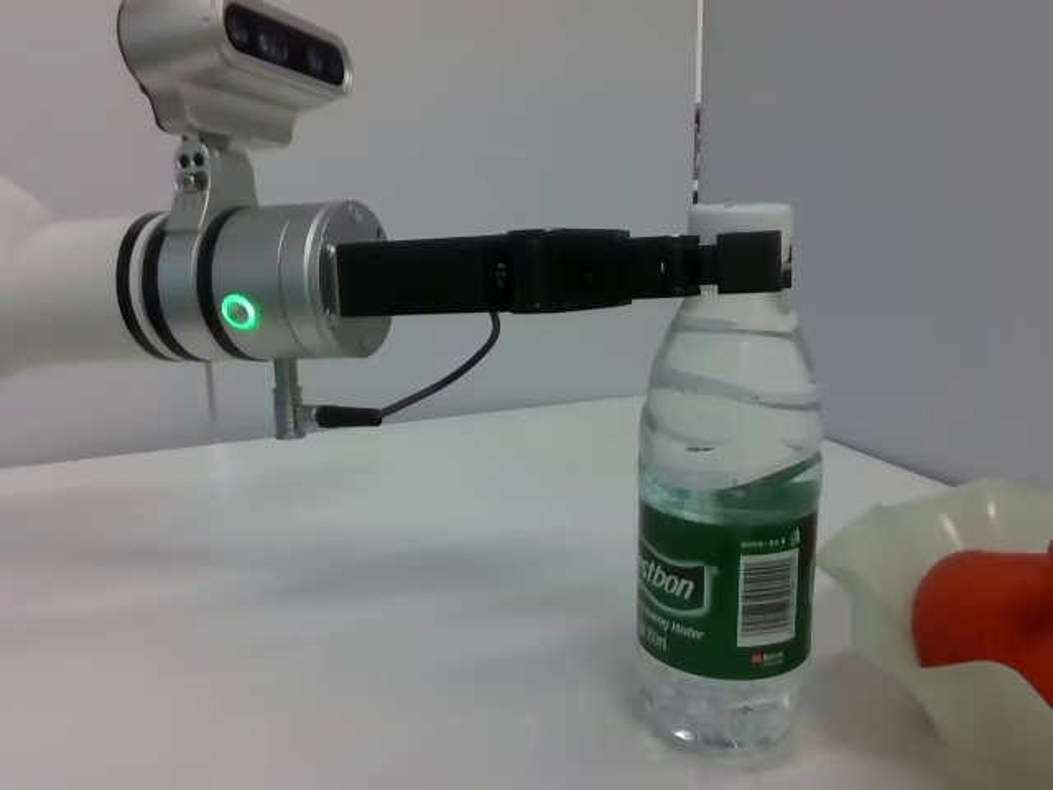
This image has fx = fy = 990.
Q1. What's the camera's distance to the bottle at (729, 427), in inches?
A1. Roughly 11.9 inches from the viewpoint.

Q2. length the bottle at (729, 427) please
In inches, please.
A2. Best guess, 6.7 inches.

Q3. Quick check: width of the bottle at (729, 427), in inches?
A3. Close to 2.2 inches.

